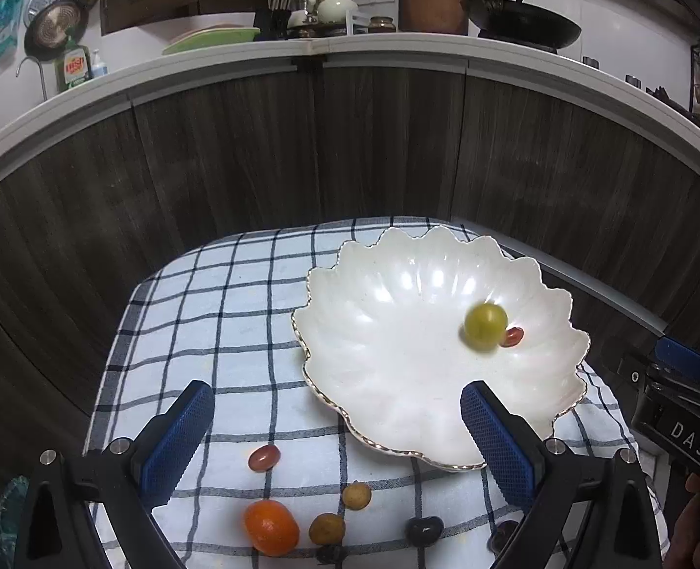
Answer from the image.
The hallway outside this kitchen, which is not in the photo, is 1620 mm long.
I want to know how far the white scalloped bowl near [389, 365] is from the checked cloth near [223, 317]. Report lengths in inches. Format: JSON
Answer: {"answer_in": 8.0}
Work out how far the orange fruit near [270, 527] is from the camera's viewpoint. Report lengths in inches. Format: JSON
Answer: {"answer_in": 5.6}
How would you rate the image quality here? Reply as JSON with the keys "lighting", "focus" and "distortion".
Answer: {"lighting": "moderate indoor light", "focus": "mostly clear", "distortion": "wide-angle curving of straight edges"}
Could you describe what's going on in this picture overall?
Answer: A two-fingered gripper is held over a table covered with a checked cloth, where several small fruit-like or bean-like items lie near a large pale dish. Behind the table are dark wood-grain cabinets under a light countertop. Kitchen items, including a dark pan, sit on top of it.
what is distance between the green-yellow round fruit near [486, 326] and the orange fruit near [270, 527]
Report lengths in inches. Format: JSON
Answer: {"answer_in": 10.1}
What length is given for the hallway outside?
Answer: 1620 mm
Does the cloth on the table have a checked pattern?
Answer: Yes, it does.
